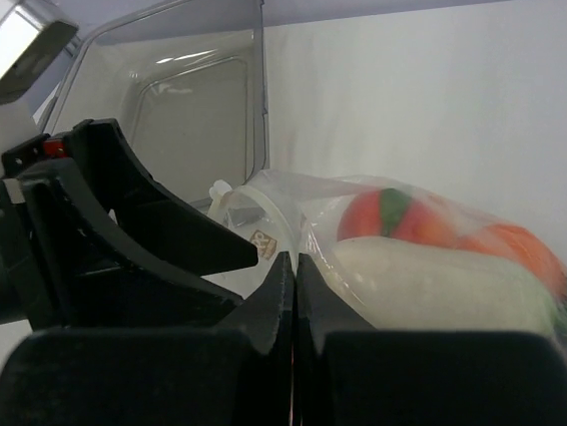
In this picture, how far from the camera is the spot at (518, 182)?
about 364 millimetres
i need the depth for the spot at (479, 76)
about 451 millimetres
In the actual world, the spot at (438, 196) is how far from the spot at (379, 64)?
about 229 millimetres
